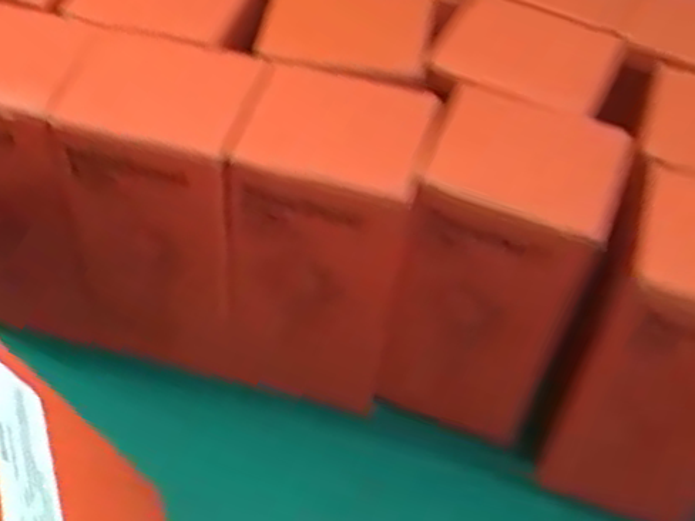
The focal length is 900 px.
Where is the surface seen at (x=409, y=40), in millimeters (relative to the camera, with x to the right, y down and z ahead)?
(36, -127, 520)

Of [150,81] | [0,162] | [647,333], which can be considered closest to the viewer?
[647,333]

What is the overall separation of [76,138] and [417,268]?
0.169 m

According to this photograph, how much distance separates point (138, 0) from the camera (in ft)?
1.785

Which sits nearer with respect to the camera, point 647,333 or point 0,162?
point 647,333

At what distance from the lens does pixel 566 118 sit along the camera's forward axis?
0.434 metres

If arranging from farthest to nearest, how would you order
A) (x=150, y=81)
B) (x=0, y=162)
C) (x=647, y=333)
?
(x=150, y=81)
(x=0, y=162)
(x=647, y=333)

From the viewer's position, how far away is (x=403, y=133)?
46.5 centimetres

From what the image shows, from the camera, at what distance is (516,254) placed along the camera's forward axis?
15.70 inches

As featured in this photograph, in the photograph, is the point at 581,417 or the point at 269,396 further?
the point at 269,396

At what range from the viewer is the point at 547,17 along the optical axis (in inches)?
18.94

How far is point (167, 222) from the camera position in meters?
0.439

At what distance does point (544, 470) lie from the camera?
1.604ft

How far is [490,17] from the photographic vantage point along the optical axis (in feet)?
1.571

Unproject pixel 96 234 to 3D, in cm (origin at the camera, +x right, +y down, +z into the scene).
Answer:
(-12.7, -1.3, 45.5)

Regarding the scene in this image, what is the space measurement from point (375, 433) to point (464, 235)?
162 mm

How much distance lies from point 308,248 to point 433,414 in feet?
0.466

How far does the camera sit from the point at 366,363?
1.564 feet

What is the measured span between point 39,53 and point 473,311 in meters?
0.265

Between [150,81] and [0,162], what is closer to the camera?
[0,162]

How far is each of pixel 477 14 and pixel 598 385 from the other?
0.667ft

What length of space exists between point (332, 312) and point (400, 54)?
0.164 m

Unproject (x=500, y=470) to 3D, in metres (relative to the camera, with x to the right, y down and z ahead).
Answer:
(0.085, 0.117, 0.502)
